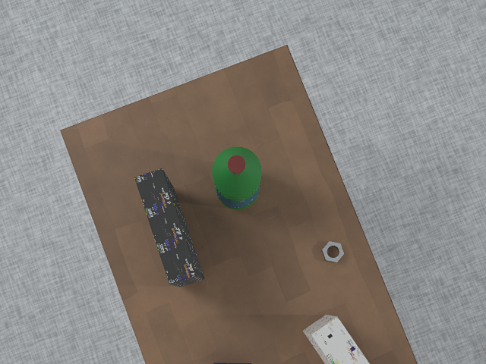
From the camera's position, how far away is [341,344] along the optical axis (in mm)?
1496

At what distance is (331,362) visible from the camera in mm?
1492

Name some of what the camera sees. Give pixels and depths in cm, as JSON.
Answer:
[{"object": "bottle", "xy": [237, 177], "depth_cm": 147.2}]

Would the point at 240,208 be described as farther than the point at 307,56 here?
No

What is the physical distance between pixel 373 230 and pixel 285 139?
0.917 m

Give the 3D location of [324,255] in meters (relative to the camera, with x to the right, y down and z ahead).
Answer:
(0.162, 0.147, 1.713)

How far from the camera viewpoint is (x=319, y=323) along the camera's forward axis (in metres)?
1.614

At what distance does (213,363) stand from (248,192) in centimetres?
38.0

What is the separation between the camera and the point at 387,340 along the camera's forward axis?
5.610ft

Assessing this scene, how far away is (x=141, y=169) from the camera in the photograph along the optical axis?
5.765 feet

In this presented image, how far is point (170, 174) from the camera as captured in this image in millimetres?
1756

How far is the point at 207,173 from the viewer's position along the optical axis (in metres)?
1.756

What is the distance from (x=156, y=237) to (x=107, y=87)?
50.67 inches

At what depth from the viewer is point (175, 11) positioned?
105.99 inches

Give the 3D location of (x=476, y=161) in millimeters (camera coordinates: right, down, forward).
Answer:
(711, -64, 2627)

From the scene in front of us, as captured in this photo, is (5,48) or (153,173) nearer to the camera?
(153,173)

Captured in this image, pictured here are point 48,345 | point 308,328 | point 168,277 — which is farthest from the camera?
point 48,345

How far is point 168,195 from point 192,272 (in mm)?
138
